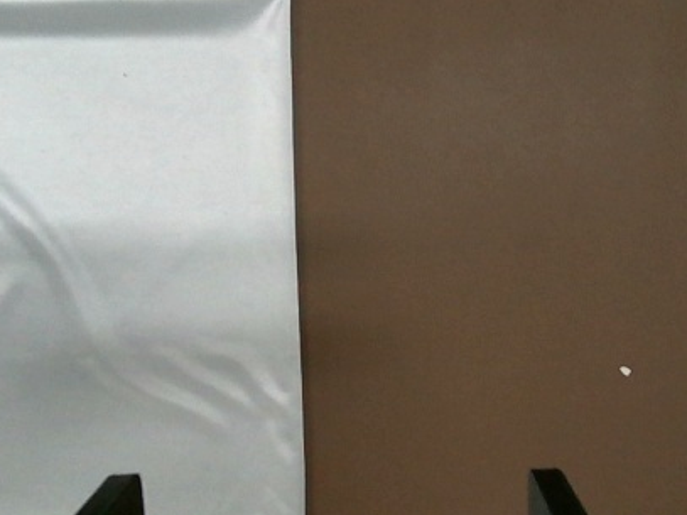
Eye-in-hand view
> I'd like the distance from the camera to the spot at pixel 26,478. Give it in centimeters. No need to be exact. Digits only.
64
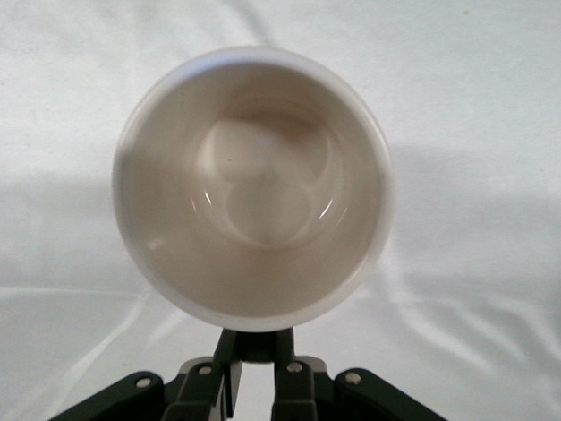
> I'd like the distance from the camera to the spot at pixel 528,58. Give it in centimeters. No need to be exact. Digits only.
29
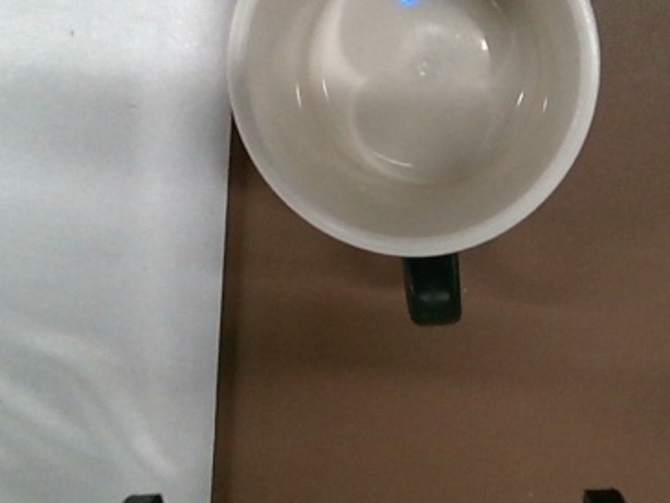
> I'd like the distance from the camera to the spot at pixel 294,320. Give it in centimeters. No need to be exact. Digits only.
29
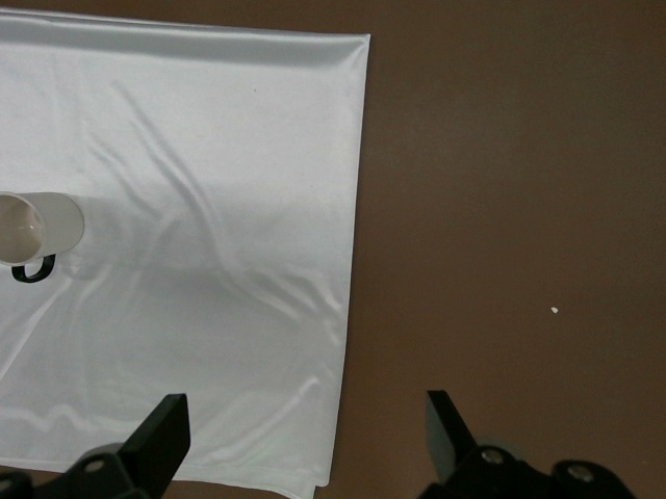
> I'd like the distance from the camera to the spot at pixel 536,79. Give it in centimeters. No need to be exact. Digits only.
52
